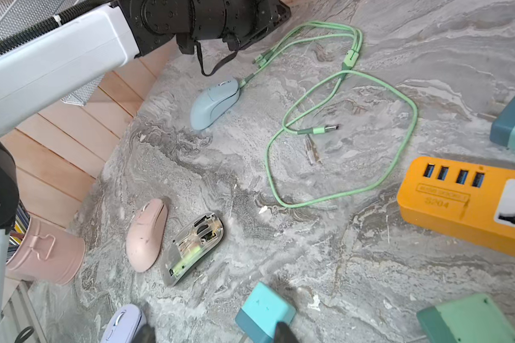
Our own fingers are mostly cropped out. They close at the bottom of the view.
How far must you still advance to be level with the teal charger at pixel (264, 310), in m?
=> 0.129 meters
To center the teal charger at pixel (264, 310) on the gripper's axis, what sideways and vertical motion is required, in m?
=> right: 0.045 meters, down: 0.142 meters
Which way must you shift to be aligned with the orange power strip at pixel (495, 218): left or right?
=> right
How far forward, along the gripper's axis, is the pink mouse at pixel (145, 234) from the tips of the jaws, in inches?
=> 11.2 inches
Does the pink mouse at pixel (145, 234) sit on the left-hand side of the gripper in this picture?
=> yes
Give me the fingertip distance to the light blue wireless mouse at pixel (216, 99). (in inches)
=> 17.2 inches
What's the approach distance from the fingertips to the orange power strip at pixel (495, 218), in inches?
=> 4.3 inches
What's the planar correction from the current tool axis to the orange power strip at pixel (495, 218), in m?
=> right: 0.199 meters, down: 0.029 meters
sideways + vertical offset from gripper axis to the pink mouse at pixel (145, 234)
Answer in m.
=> left: 0.109 meters, down: 0.177 meters
